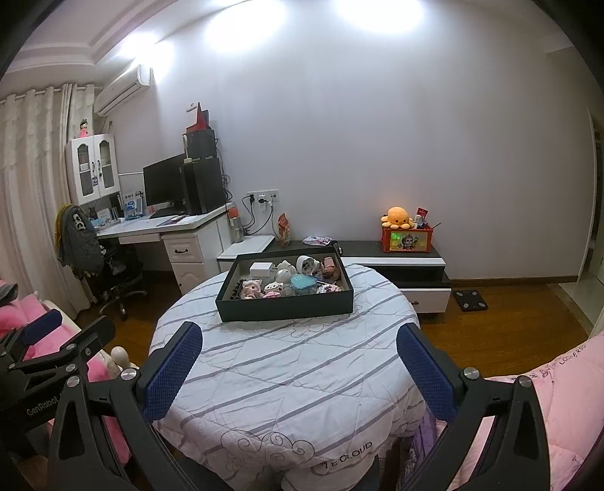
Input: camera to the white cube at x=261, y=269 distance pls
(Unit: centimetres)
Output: 55.9
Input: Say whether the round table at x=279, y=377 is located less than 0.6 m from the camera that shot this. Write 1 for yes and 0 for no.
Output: 1
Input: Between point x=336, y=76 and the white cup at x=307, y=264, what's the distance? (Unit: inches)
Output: 55.2
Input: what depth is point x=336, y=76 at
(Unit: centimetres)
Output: 120.3
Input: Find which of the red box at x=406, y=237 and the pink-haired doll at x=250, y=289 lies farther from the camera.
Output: red box
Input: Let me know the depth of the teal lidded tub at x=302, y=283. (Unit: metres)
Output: 0.517
